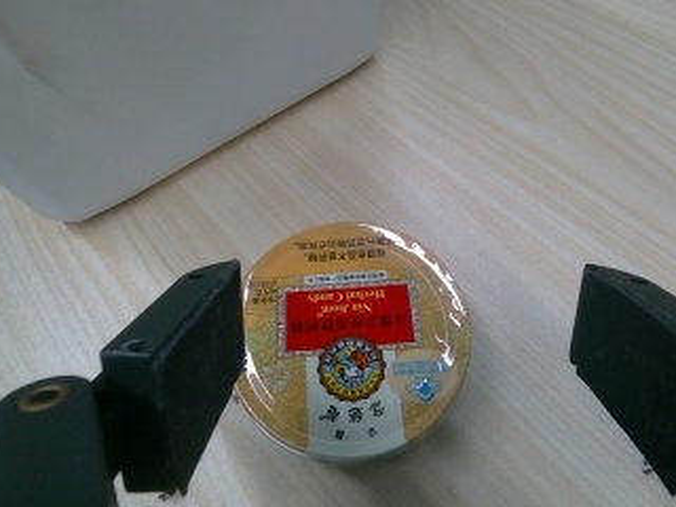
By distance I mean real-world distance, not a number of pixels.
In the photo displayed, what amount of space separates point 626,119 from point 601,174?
0.034 meters

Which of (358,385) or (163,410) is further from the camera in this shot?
(358,385)

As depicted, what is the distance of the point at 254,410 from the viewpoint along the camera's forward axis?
0.409 feet

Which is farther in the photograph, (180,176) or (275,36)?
(180,176)

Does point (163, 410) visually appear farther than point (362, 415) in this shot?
No

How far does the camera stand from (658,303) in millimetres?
75

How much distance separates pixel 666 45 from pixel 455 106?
0.113 m

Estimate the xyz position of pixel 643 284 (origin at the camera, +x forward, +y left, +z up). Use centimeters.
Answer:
(8.2, -5.7, -0.6)

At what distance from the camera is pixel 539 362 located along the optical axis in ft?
0.485

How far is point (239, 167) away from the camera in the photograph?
193mm

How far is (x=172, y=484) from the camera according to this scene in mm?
70

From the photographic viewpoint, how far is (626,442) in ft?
0.443

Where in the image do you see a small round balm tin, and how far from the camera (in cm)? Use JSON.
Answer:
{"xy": [353, 339], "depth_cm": 13.2}

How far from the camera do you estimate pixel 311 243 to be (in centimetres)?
14.9

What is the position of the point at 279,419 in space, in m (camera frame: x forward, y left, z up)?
(0.123, 0.015, -0.044)

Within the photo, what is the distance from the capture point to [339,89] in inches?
8.26

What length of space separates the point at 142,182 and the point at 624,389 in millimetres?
170

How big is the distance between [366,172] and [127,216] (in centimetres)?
9.6
